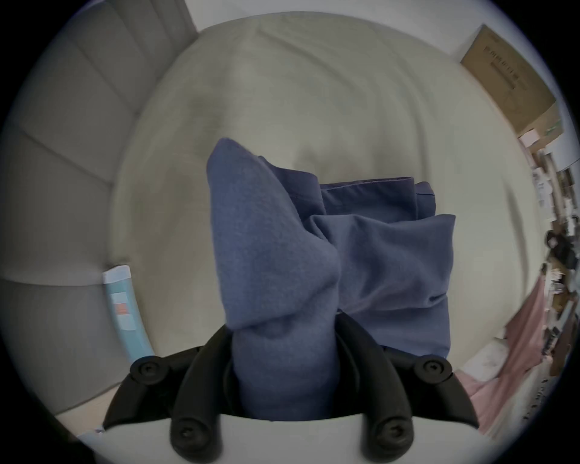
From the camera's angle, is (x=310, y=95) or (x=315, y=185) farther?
(x=310, y=95)

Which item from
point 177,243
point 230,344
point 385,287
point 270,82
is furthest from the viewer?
point 270,82

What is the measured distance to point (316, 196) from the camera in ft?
0.506

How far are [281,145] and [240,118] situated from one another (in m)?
0.073

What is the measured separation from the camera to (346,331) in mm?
71

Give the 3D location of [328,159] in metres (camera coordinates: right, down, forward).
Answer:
(0.038, -0.074, 0.160)

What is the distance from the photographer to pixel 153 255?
16.1 centimetres

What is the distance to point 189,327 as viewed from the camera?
14.6cm

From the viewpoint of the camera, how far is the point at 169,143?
0.183 metres

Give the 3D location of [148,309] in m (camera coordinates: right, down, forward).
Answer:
(-0.178, 0.097, 0.153)

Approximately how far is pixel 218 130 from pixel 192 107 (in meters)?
0.093

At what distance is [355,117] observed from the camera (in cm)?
16.7

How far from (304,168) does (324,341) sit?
0.478 ft

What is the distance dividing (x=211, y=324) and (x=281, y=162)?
0.179 m

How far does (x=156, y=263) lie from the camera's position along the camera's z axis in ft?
0.523

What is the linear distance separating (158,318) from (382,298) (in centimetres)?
25.2

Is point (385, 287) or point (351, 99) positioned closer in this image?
point (385, 287)

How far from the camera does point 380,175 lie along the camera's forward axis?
154mm

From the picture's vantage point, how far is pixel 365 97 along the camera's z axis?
172mm

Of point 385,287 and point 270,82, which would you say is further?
point 270,82

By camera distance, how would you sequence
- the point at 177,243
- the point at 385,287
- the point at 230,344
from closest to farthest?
the point at 230,344
the point at 385,287
the point at 177,243

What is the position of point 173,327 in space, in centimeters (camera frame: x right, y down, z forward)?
(-13.4, 10.8, 14.8)

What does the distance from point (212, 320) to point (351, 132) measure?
0.249 metres
